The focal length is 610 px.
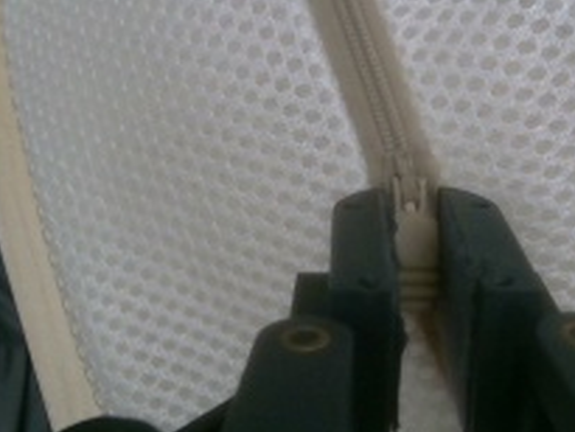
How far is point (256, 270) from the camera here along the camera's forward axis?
10.8 centimetres

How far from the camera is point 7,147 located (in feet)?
0.582

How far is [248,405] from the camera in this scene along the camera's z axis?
0.060 meters

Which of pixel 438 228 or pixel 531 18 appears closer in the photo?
pixel 438 228

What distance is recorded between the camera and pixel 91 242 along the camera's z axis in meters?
0.133

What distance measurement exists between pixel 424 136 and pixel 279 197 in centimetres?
2.8

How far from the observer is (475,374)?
0.247 feet

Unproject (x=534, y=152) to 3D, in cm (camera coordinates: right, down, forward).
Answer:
(4.6, -1.2, 11.0)

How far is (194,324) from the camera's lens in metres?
0.114

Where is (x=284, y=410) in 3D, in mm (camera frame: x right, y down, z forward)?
(0, 19, 60)

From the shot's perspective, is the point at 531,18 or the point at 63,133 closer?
the point at 531,18

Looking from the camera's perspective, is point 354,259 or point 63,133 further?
point 63,133

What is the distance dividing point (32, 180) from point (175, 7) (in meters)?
0.061

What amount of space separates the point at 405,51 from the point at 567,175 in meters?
0.039

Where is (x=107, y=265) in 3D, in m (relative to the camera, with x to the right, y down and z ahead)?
(-0.036, 0.010, 0.129)

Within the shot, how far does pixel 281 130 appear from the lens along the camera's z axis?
110 mm

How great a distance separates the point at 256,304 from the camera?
107mm

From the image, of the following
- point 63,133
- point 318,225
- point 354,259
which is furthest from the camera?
point 63,133

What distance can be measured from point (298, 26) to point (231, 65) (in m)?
0.015

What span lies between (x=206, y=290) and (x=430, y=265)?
0.136 ft

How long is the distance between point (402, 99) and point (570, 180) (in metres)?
0.036

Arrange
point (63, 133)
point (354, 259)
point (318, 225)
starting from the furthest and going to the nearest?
1. point (63, 133)
2. point (318, 225)
3. point (354, 259)

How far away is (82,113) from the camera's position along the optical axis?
14.1 centimetres
